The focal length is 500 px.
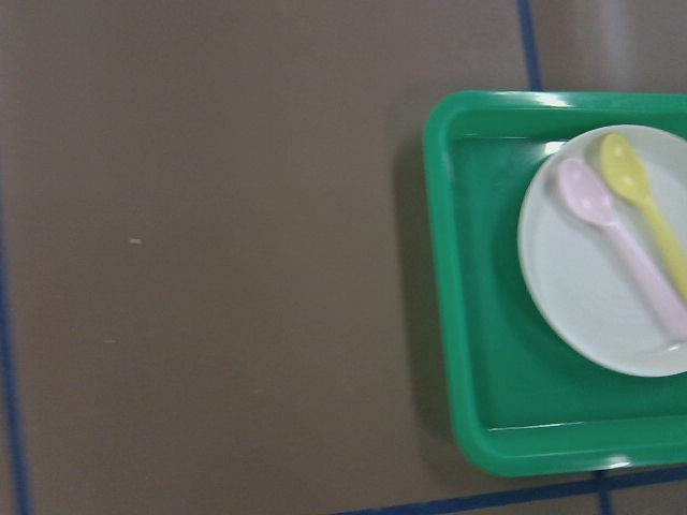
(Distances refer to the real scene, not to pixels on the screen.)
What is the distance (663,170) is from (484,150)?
13.9cm

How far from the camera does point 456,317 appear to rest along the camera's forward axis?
13.39 inches

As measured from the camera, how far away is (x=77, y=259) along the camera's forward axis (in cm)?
36.8

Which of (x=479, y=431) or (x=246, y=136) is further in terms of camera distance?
(x=246, y=136)

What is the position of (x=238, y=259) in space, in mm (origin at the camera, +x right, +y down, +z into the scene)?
(-78, 0, 371)

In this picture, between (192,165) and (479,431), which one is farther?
(192,165)

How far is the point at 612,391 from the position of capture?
369 millimetres

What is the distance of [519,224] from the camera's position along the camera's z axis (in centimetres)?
37.7

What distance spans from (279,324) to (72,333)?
0.151 meters

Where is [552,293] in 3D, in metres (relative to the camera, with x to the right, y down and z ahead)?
(0.153, 0.025, 0.365)

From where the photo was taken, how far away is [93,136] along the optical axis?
376mm

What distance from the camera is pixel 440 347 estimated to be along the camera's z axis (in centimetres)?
36.8

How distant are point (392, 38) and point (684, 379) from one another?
0.345 metres

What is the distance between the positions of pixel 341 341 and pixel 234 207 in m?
0.129

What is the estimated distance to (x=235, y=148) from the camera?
0.379m

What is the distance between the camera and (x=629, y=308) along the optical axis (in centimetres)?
36.9

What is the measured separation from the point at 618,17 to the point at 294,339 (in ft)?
1.216

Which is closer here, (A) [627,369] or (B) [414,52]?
(A) [627,369]

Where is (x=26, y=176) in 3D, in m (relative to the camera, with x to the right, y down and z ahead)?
(-0.238, -0.062, 0.373)

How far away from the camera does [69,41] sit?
0.383m

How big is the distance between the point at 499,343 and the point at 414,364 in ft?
0.213
